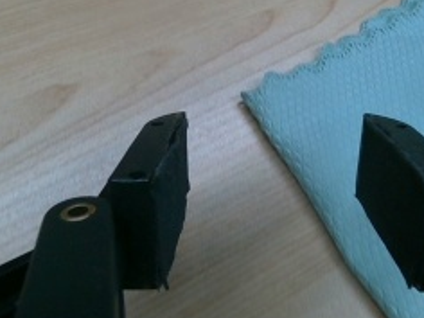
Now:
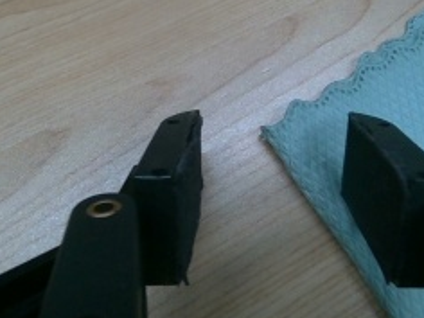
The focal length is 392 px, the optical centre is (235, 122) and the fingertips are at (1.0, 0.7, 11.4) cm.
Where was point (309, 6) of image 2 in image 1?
[284, 3]
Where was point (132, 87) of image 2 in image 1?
[133, 54]
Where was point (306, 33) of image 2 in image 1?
[280, 24]
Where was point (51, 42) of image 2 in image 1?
[62, 12]
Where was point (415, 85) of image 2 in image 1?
[365, 73]
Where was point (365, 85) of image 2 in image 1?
[326, 68]
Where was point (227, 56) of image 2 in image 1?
[214, 37]
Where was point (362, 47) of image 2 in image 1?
[324, 39]
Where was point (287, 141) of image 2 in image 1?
[263, 105]
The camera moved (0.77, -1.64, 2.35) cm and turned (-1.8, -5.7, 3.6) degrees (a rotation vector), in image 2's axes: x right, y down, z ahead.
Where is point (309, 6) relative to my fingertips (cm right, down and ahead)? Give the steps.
Same point in image 1: (284, 3)
Lens distortion: small
With the camera's turn undone = (284, 3) rotated by (1.8, 5.7, -3.6) degrees = (317, -17)
Parallax in y = -17 − 6 = -23 px
Pixels from centre = -17 − 122 = -139 px
Depth = (focal length × move down − pixels from centre × move ahead) / parallax = (392 × (-1.64) − (-139) × 2.35) / (-23) = (-642.88 − (-326.65)) / (-23) = -316.23 / (-23) = 13.7 cm
Right of the camera = (x − centre x) × depth / focal length = (309 − 235) × 13.7 / 392 = 2.6 cm
Down from the camera = (y − centre y) × depth / focal length = (6 − 122) × 13.7 / 392 = -4.1 cm
Offset = (right, down, depth) − fingertips = (2.6, -4.1, 13.7) − (1.0, 0.7, 11.4) = (1.6, -4.8, 2.3) cm
If I closed now, would that point be between the fingertips? no
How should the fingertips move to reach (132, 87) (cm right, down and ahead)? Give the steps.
Same point in image 1: (133, 54)
Lens distortion: small
With the camera's turn undone = (133, 54) rotated by (1.8, 5.7, -3.6) degrees = (169, 48)
Parallax in y = 48 − 87 = -39 px
Pixels from centre = 48 − 122 = -74 px
Depth = (focal length × move down − pixels from centre × move ahead) / parallax = (392 × (-1.64) − (-74) × 2.35) / (-39) = (-642.88 − (-173.9)) / (-39) = -468.98 / (-39) = 12.0 cm
Right of the camera = (x − centre x) × depth / focal length = (132 − 235) × 12.0 / 392 = -3.2 cm
Down from the camera = (y − centre y) × depth / focal length = (87 − 122) × 12.0 / 392 = -1.1 cm
Offset = (right, down, depth) − fingertips = (-3.2, -1.1, 12.0) − (1.0, 0.7, 11.4) = (-4.2, -1.8, 0.6) cm
If I closed now, would that point be between the fingertips? maybe
